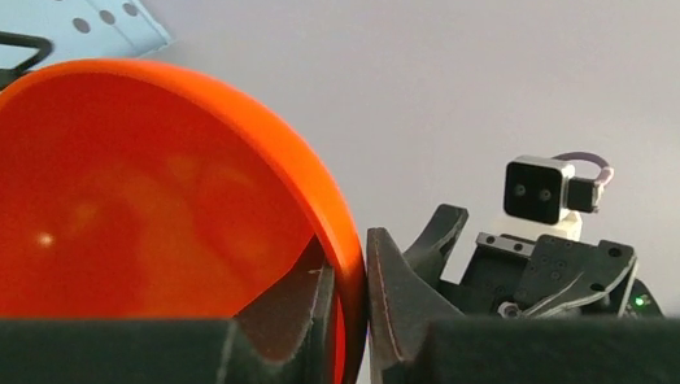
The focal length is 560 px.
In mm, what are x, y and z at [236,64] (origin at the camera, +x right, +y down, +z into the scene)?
(-137, -171, 743)

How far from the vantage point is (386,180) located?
0.797 metres

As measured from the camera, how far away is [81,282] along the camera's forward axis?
0.562ft

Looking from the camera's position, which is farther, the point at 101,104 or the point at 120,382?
the point at 101,104

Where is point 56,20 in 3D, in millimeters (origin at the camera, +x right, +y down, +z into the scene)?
(-301, -183, 592)

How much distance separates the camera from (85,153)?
0.514ft

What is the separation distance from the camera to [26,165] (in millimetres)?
152

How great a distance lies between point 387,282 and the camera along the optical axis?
10.0 cm

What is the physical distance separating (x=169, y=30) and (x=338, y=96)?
238mm

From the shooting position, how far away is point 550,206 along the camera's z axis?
381 millimetres

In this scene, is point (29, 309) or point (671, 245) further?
point (671, 245)

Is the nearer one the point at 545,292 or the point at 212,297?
the point at 212,297

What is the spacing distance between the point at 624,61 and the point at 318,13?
402 mm

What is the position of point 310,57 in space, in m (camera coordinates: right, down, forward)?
(-0.038, -0.178, 0.733)

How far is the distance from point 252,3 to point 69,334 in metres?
0.727

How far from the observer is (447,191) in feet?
2.611

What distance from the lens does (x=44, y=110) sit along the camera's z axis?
14.0 centimetres

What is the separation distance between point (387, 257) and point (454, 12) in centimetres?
64.1

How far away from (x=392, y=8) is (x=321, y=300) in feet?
2.163

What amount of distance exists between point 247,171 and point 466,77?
0.621 m

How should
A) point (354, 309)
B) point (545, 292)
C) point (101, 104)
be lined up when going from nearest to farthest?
point (354, 309)
point (101, 104)
point (545, 292)

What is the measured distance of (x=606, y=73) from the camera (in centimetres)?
70.5

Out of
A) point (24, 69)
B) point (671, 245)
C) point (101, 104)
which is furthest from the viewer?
point (671, 245)
